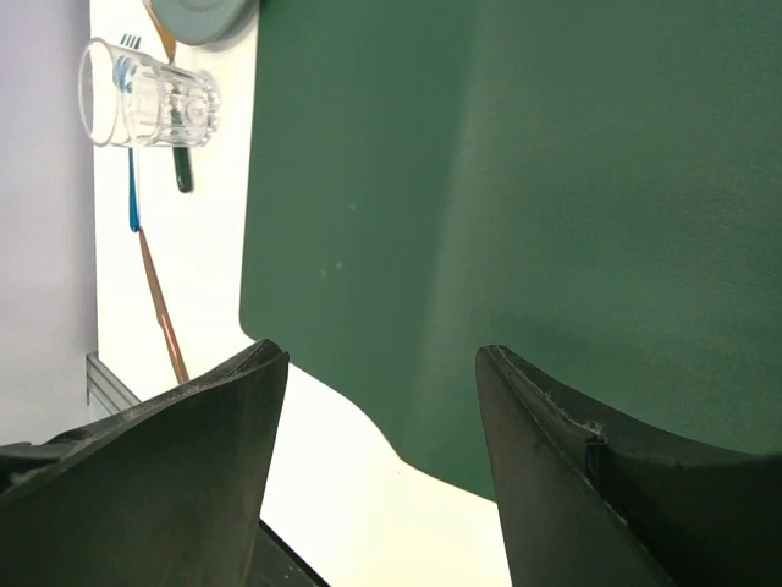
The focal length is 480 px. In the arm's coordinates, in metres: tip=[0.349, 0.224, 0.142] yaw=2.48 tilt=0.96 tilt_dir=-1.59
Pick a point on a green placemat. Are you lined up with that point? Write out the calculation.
Green placemat: pixel (544, 177)
Going straight down, the gripper lands at: (555, 305)
Offset right in the image ≈ -0.008 m
Offset up in the image ≈ 0.064 m
Image right, in the arm's axes = (cos(yaw), sin(yaw)) = (cos(2.48), sin(2.48)) = (-0.789, 0.614)
Image up, in the arm's axes = (-sin(yaw), cos(yaw)) = (-0.614, -0.789)
Move = offset right × image right + offset up × image up = -0.008 × (-0.789, 0.614) + 0.064 × (-0.614, -0.789) = (-0.033, -0.055) m
New position = tip + move = (0.349, 0.224) + (-0.033, -0.055) = (0.316, 0.169) m
Distance to move = √((-0.033)² + (-0.055)²) = 0.064 m
Lined up (within 0.02 m)? 0.064 ≥ 0.02, so no
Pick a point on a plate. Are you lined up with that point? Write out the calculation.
Plate: pixel (193, 21)
Going straight down, the gripper lands at: (555, 305)
Offset right in the image ≈ -0.314 m
Offset up in the image ≈ 0.209 m
Image right, in the arm's axes = (cos(yaw), sin(yaw)) = (cos(2.48), sin(2.48)) = (-0.789, 0.614)
Image up, in the arm's axes = (-sin(yaw), cos(yaw)) = (-0.614, -0.789)
Move = offset right × image right + offset up × image up = -0.314 × (-0.789, 0.614) + 0.209 × (-0.614, -0.789) = (0.119, -0.358) m
New position = tip + move = (0.349, 0.224) + (0.119, -0.358) = (0.468, -0.134) m
Distance to move = √(0.119² + (-0.358)²) = 0.377 m
Lined up (within 0.02 m)? 0.377 ≥ 0.02, so no
